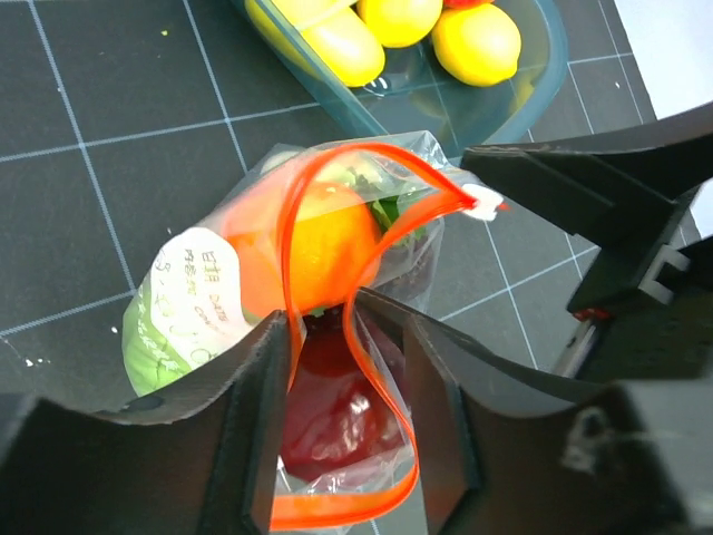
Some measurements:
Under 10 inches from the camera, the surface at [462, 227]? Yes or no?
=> no
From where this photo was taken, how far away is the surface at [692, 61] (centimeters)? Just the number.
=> 56.8
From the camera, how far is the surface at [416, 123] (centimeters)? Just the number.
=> 41.9
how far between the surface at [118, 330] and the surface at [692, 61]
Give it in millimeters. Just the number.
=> 731
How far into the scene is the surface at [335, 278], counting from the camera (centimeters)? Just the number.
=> 19.1
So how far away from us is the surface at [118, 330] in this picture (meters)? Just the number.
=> 0.293
